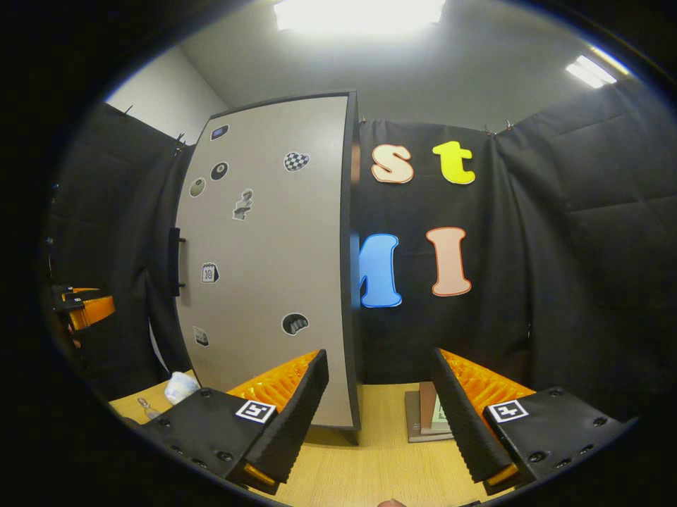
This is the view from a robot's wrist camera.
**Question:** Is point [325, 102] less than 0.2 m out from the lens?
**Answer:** Nope

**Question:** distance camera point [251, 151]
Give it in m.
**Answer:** 0.387

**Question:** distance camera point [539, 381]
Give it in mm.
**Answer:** 420

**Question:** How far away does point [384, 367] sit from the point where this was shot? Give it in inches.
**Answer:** 32.8

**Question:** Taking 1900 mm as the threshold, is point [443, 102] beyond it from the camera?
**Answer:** Nope

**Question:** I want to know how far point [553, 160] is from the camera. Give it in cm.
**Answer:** 46.1

